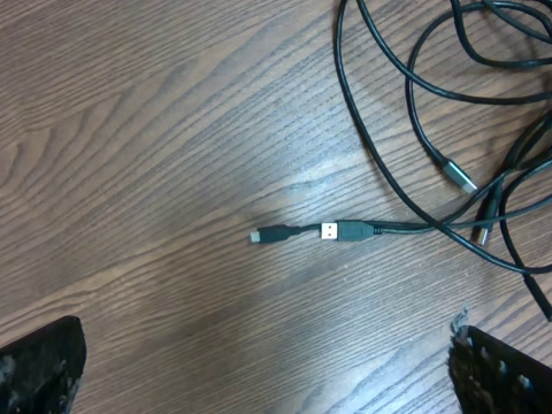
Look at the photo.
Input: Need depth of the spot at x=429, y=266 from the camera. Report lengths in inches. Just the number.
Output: 11.9
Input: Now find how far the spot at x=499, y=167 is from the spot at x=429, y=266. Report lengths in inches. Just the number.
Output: 3.9
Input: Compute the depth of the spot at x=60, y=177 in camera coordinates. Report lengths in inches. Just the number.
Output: 11.9
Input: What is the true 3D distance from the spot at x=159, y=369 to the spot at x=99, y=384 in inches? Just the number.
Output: 2.0
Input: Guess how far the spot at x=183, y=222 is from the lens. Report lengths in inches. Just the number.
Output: 11.9
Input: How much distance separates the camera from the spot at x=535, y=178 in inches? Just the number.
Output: 11.9
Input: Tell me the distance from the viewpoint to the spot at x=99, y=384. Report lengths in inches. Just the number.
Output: 12.0
